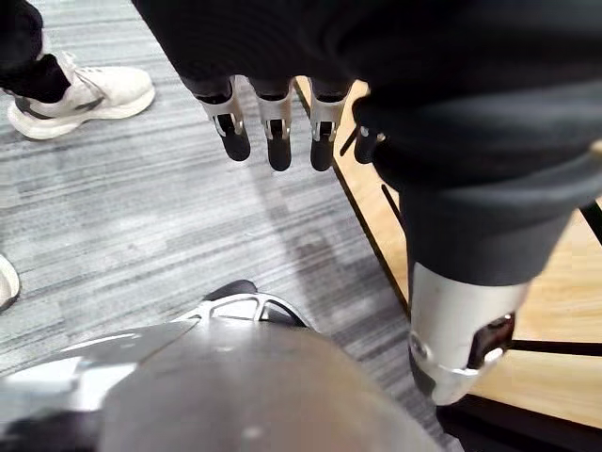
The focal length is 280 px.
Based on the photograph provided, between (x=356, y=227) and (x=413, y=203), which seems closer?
(x=413, y=203)

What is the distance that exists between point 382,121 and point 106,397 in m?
0.138

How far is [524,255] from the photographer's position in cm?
6.3

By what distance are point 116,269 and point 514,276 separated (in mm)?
611

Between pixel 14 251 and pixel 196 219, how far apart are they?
0.307 metres

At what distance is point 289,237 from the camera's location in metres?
0.622

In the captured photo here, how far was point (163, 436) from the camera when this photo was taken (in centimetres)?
8.1

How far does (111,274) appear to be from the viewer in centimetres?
51.8

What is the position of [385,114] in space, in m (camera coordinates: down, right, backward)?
(-0.026, 0.016, -0.061)

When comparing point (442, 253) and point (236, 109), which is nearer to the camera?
point (442, 253)

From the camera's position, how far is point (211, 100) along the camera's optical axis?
0.125 meters

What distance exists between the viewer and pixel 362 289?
63.1 cm

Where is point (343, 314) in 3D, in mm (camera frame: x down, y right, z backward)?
(170, 73, -601)

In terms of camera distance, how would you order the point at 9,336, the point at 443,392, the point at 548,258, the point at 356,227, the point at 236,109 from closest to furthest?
the point at 548,258 < the point at 443,392 < the point at 236,109 < the point at 9,336 < the point at 356,227

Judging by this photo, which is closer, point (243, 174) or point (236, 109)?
point (236, 109)

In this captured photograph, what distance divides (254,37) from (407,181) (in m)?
0.054

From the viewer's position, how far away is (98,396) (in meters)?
0.112

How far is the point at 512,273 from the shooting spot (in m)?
0.066

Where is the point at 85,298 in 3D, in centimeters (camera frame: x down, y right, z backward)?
(11.4, -39.3, -49.8)

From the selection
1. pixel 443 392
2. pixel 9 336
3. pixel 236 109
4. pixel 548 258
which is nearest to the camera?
pixel 548 258

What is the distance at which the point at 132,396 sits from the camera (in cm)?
10.7

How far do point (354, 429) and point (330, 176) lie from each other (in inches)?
25.59

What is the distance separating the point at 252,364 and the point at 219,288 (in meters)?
0.445
